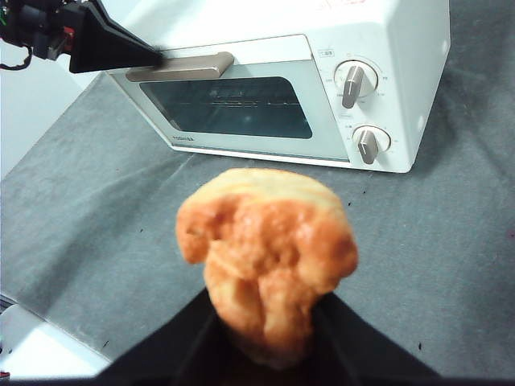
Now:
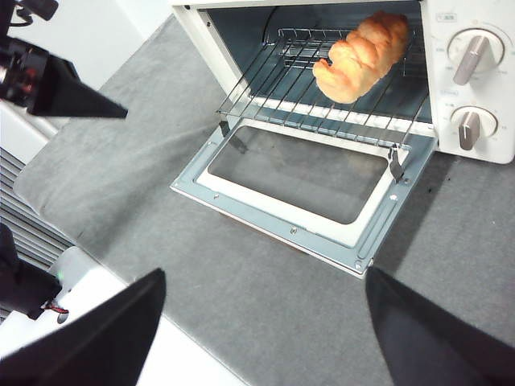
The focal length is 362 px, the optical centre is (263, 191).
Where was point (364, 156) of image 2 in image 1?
hidden
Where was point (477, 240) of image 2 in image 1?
[392, 243]
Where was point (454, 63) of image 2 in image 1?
[341, 90]
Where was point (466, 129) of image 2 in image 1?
[363, 145]
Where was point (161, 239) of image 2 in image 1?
[104, 284]
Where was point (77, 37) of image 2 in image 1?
[14, 94]
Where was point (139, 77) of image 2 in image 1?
[77, 127]
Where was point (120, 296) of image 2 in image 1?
on the gripper
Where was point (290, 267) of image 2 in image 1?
hidden
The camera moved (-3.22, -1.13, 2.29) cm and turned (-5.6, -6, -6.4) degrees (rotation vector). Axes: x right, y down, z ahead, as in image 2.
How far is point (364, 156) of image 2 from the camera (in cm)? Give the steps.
In image 1: hidden, so can't triangulate
Depth by eye ≈ 44.4 cm
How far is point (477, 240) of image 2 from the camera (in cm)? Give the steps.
In image 1: (392, 243)
Lens distortion: small
With the camera's turn undone = (392, 243) rotated by (5.6, 6, 6.4) degrees = (430, 225)
Disparity in x = 430 - 477 = -47 px
Pixels from centre = 430 - 263 = 167 px
Depth = (focal length * move right - pixels from centre * move ahead) / disparity = (362 * (-3.22) - 167 * 2.29) / (-47) = (-1165.64 - 382.43) / (-47) = -1548.07 / (-47) = 32.9 cm
